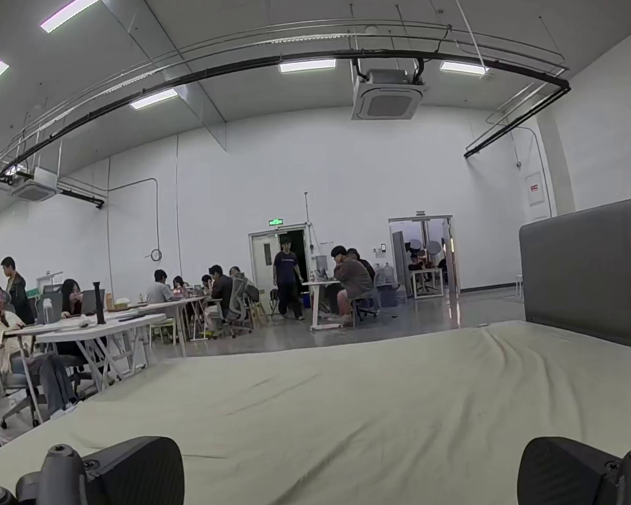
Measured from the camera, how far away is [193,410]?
2.454 ft

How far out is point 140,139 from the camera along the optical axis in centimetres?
736.2

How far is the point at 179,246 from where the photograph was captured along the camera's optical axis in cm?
738.4

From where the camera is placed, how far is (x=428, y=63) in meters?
5.64

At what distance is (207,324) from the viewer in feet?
15.59

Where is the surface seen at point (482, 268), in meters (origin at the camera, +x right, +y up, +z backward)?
(4.464, -0.342, -7.116)

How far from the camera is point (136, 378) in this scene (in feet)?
3.63

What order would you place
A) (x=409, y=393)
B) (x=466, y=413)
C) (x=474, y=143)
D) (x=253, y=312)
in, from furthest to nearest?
1. (x=474, y=143)
2. (x=253, y=312)
3. (x=409, y=393)
4. (x=466, y=413)

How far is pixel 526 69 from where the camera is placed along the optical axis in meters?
3.35

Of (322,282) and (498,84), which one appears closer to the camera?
(322,282)

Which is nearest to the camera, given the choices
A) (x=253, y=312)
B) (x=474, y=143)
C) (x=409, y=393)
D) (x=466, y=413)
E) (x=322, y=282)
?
(x=466, y=413)

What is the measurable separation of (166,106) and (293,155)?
11.470 feet

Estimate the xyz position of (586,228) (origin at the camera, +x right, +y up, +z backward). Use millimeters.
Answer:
(1046, 138, -838)

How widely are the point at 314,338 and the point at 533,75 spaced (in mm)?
5427

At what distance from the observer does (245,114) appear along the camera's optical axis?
745.5 cm

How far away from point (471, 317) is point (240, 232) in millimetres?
5633

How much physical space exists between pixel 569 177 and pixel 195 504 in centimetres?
921.7

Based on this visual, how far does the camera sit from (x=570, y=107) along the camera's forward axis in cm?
528.5

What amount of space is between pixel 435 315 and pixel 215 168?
6.44m

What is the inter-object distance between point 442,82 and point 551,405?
25.884 feet

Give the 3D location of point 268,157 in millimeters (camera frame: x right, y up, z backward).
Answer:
(-1238, 2483, -7536)

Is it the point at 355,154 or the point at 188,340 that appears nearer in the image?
the point at 188,340
